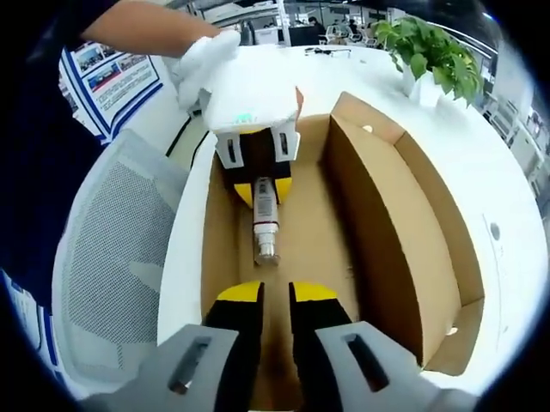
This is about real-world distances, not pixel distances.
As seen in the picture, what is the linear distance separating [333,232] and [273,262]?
0.269 feet

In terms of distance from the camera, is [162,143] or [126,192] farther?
[162,143]

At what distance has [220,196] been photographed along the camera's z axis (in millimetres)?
193

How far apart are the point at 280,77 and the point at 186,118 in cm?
248.4

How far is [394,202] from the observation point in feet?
0.449

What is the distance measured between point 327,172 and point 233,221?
6.12 inches

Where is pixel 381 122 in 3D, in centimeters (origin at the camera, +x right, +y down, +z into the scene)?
(16.1, -12.3, 22.2)

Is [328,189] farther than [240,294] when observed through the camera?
Yes

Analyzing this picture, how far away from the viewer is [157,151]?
0.287 metres

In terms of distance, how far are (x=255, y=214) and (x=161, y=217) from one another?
206 mm

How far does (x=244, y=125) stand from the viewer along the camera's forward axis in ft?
0.350

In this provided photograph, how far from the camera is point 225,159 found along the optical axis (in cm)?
19.0

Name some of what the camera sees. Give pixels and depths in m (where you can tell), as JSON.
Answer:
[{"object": "brown cardboard shoe box", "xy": [387, 223], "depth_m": 0.128}, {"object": "white pump bottle", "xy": [265, 219], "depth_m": 0.205}, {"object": "round white table", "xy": [507, 189]}, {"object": "potted plant", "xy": [434, 51]}, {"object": "grey mesh chair", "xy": [112, 249]}]

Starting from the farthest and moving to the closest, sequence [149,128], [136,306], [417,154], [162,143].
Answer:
[162,143] → [149,128] → [417,154] → [136,306]

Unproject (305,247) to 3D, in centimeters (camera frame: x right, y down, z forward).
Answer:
(3.6, 5.4, 21.0)

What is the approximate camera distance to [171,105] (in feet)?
5.450

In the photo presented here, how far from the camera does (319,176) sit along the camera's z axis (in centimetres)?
26.4

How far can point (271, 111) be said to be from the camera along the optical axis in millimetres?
103
